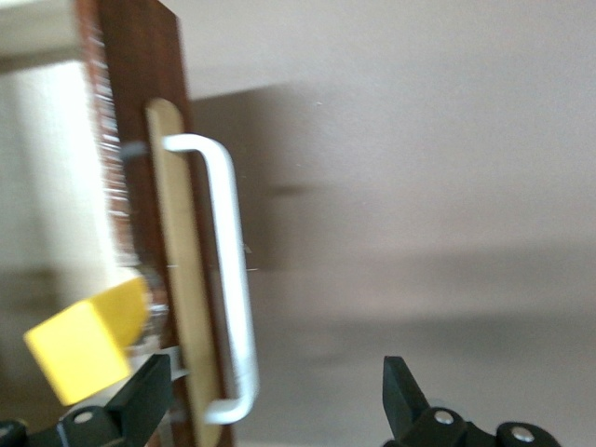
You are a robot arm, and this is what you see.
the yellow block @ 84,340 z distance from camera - 19.9 cm
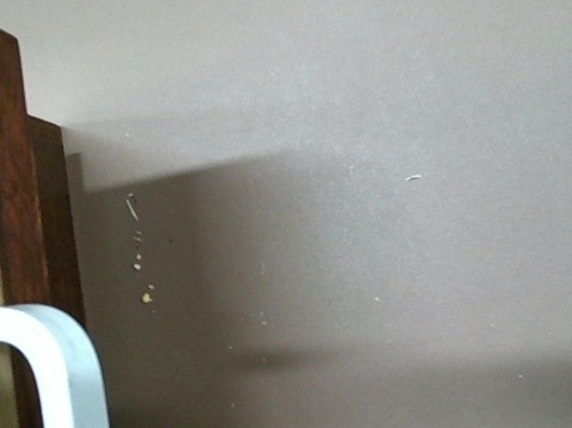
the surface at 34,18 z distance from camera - 31.7 cm
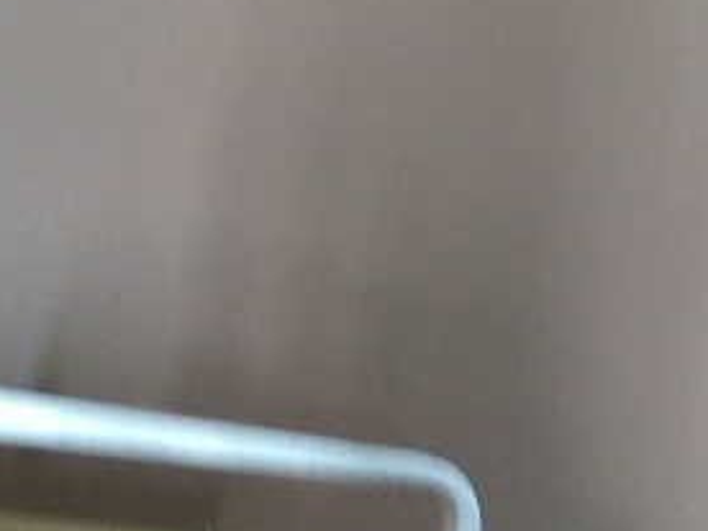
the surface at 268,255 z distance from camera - 43.2 cm
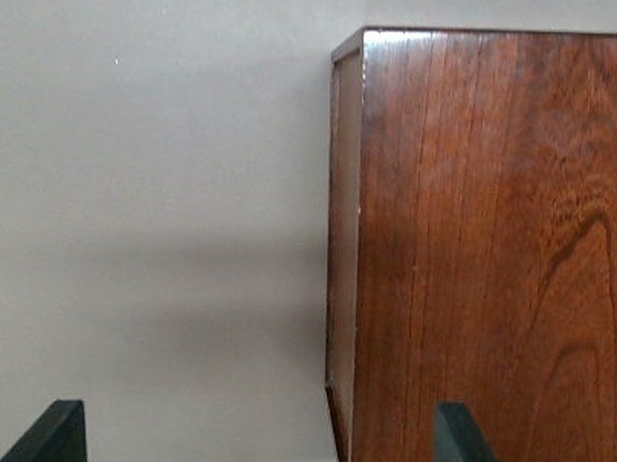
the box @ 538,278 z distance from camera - 39.2 cm
